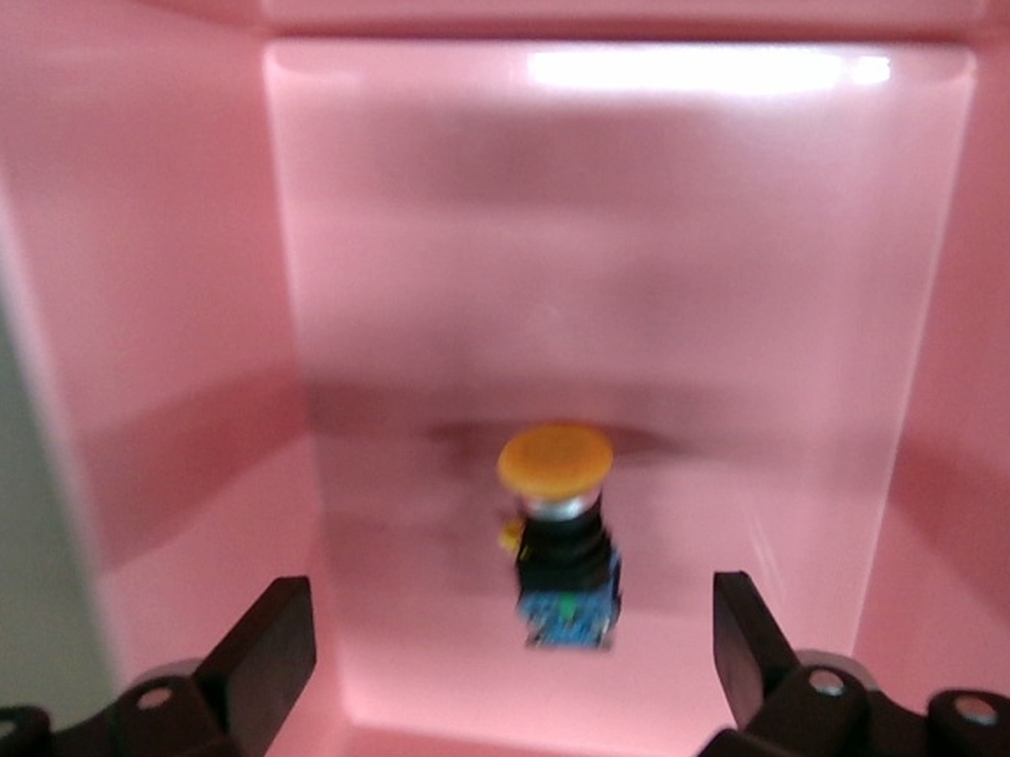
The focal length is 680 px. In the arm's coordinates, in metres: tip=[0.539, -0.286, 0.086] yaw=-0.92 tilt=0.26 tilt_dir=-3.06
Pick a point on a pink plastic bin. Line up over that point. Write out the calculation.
Pink plastic bin: at (362, 199)
Spot straight below the gripper: (557, 434)
Error right in the image ≈ -0.066 m
Error up in the image ≈ 0.079 m
Image right, in the arm's axes = (cos(yaw), sin(yaw)) = (cos(-0.92), sin(-0.92)) = (0.606, -0.796)
Image up, in the arm's axes = (-sin(yaw), cos(yaw)) = (0.796, 0.606)
Move = error right × image right + error up × image up = -0.066 × (0.606, -0.796) + 0.079 × (0.796, 0.606) = (0.023, 0.100) m
Target = tip + move = (0.539, -0.286) + (0.023, 0.100) = (0.562, -0.186) m
Distance to move = √(0.023² + 0.100²) = 0.103 m
Lined up to begin with (within 0.02 m)? 0.103 ≥ 0.02, so no
